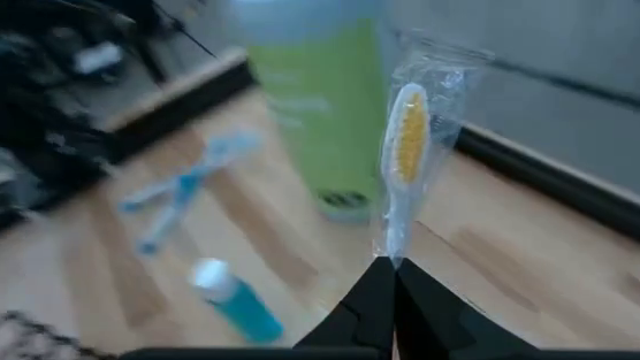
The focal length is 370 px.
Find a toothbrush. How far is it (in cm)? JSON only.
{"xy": [406, 143], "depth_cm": 10.9}
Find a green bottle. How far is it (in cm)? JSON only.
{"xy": [312, 38], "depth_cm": 23.2}
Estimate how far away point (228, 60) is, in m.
0.68
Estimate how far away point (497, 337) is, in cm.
6.1
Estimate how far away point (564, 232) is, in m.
0.31
